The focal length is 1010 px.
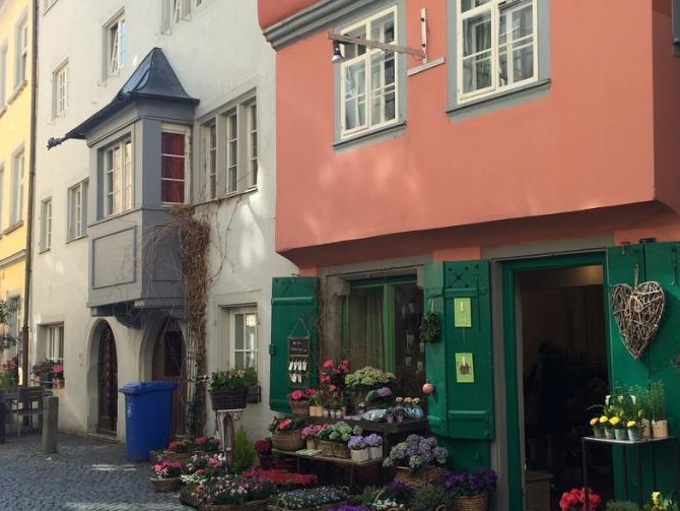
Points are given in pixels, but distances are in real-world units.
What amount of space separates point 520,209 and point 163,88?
8.06 meters

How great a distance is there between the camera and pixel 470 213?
9022 mm

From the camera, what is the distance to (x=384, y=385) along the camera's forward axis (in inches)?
411

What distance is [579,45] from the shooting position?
803 centimetres

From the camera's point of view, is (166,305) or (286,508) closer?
(286,508)

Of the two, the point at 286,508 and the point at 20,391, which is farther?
the point at 20,391

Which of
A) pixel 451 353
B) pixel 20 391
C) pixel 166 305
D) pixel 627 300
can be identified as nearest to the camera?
pixel 627 300

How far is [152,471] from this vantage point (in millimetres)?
12338

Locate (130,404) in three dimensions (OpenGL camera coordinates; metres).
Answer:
(-3.01, -2.14, -14.71)

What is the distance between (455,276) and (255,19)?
567 centimetres

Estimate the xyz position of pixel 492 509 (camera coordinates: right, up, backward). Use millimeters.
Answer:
(1379, -2288, -9107)

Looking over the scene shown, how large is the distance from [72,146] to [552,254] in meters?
14.0

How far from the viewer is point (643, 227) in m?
7.86

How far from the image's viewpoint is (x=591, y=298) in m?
13.3

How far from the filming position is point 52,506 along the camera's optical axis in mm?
11103

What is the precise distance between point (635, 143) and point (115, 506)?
6695mm

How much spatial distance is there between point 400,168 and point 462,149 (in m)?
0.94

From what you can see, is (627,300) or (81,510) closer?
(627,300)

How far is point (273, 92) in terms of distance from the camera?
1287cm

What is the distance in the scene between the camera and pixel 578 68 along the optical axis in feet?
26.4

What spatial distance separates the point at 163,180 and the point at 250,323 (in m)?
2.75

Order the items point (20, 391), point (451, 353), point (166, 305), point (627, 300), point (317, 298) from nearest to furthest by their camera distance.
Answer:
point (627, 300)
point (451, 353)
point (317, 298)
point (166, 305)
point (20, 391)

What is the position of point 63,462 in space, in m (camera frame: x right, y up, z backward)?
(-4.01, -3.00, -14.90)
